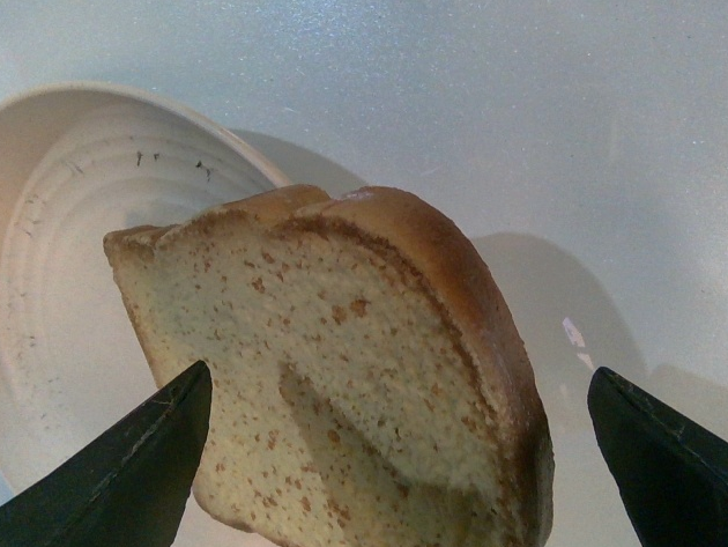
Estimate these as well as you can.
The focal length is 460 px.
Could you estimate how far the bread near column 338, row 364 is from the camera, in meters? roughly 0.101 meters
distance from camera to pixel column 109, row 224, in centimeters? roughly 18.8 centimeters
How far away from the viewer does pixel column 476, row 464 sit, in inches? roughly 3.3 inches
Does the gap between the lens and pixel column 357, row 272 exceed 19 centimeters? no
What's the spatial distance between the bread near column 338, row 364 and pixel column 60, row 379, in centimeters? roughly 18.1 centimeters
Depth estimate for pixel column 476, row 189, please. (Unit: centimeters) roughly 13.8 centimeters
